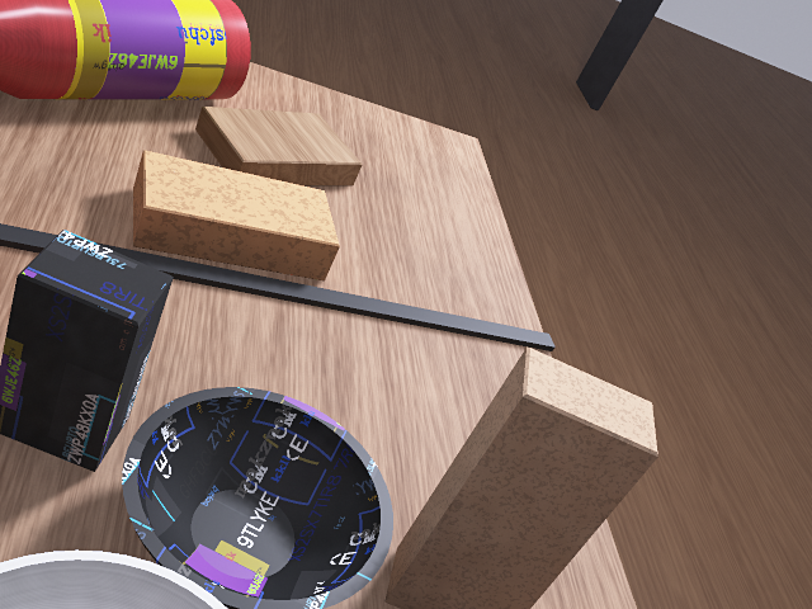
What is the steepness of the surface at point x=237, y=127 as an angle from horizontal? ~0°
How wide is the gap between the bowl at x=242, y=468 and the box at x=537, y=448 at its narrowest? ~0.8 centimetres
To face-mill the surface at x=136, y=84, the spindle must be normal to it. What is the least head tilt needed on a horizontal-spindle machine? ~16°
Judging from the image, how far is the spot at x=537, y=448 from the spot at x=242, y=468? ~10.6 centimetres
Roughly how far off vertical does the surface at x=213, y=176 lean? ~90°
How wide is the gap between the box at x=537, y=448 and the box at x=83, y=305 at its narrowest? ~10.1 centimetres
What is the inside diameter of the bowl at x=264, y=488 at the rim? ~7.6 centimetres
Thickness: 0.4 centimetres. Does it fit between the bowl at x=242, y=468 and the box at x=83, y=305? yes
